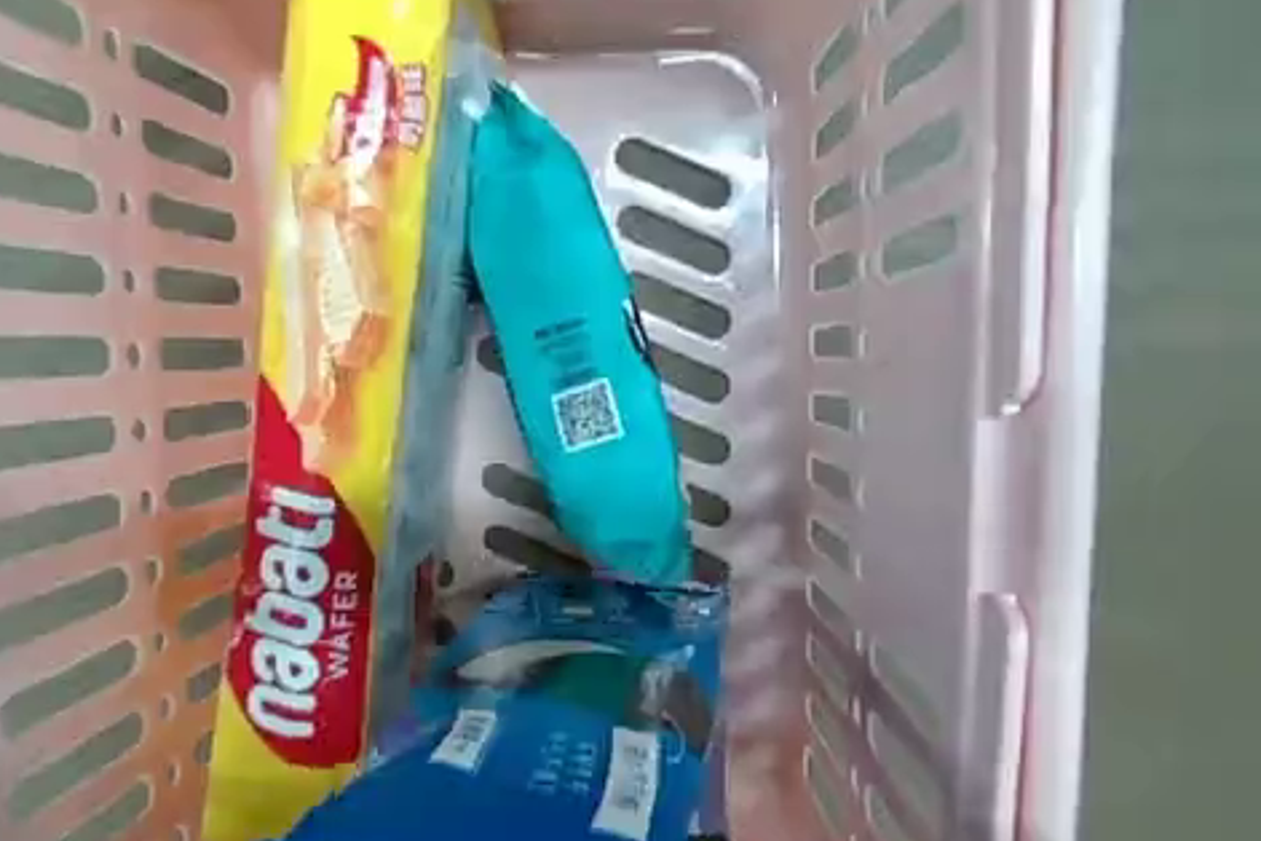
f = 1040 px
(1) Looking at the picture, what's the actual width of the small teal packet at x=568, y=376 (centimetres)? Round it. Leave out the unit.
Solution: 4
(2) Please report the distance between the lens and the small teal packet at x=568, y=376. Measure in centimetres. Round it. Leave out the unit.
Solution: 25
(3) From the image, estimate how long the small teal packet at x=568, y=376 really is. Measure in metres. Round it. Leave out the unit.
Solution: 0.12
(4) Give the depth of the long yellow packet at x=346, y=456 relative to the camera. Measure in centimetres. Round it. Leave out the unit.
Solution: 21
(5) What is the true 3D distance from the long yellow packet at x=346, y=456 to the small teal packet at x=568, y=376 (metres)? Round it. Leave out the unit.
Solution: 0.07
